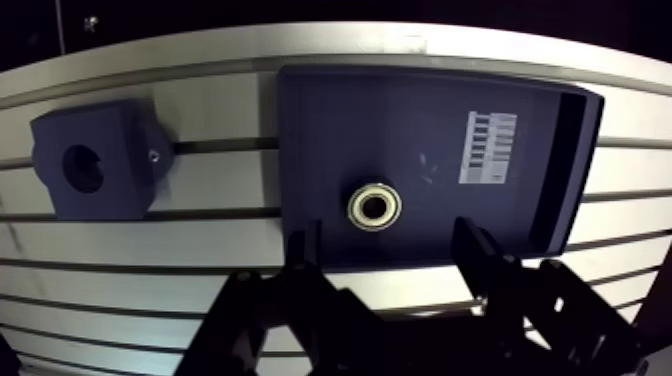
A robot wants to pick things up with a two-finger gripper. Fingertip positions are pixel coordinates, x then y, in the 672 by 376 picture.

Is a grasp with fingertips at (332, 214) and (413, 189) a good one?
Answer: Yes

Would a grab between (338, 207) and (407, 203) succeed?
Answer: Yes

